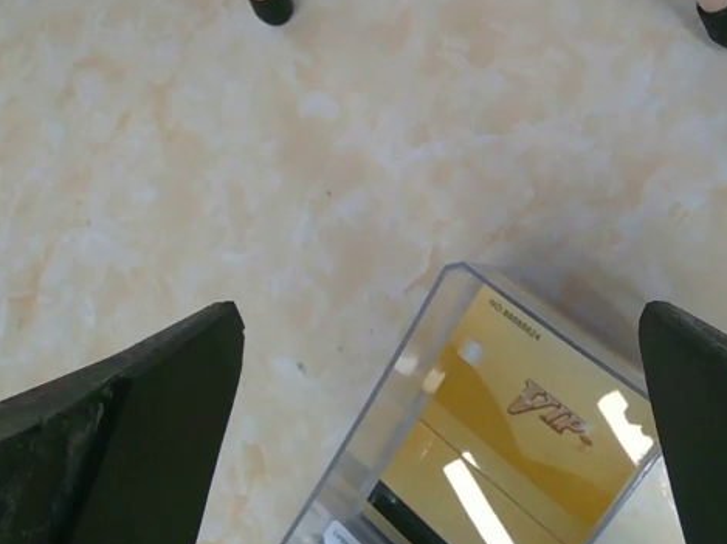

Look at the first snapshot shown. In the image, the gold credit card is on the right.
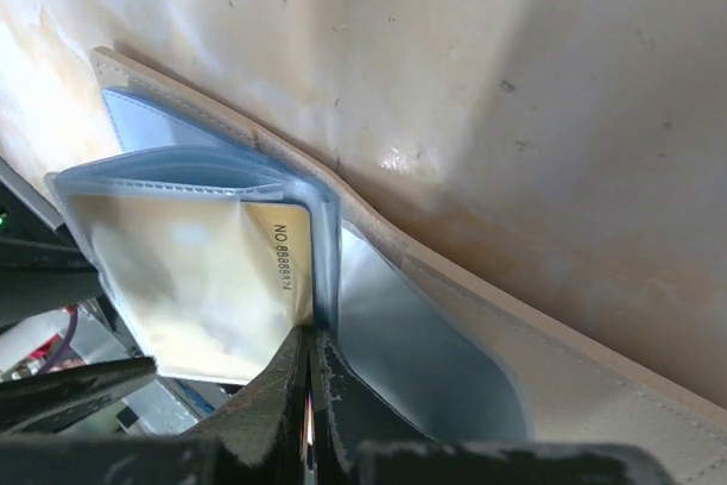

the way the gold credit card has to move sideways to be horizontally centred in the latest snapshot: right.
